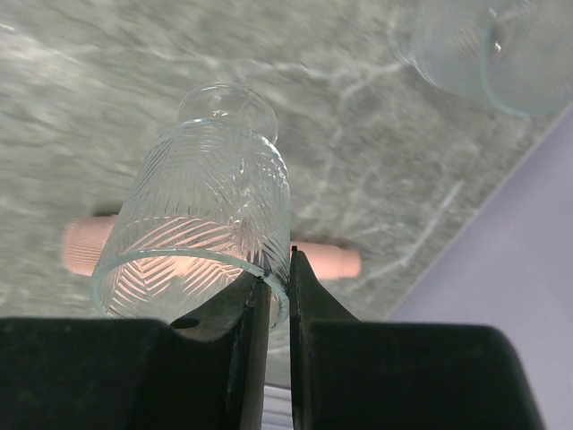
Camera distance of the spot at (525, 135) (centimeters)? The spot at (525, 135) sits about 30.8 centimeters away.
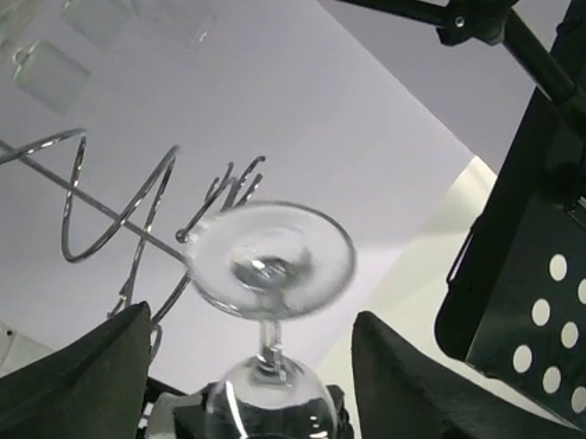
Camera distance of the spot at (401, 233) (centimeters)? The spot at (401, 233) sits about 126.0 centimeters away.
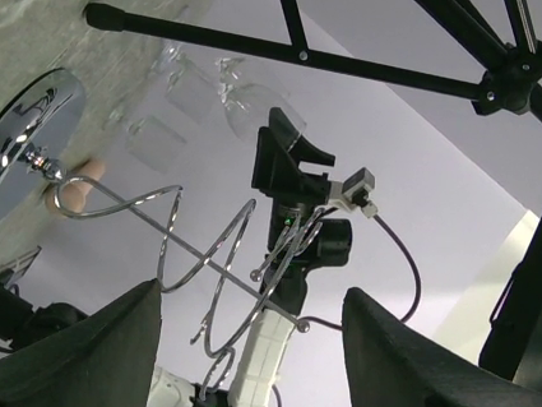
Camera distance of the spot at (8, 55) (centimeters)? The spot at (8, 55) sits about 29.7 centimeters away.
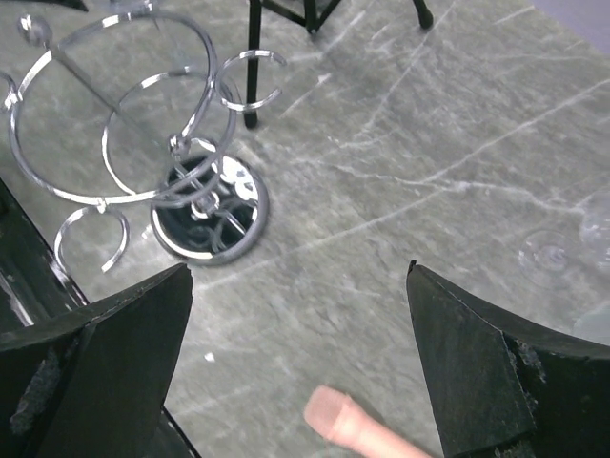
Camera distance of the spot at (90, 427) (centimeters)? The spot at (90, 427) sits about 8.2 centimeters away.
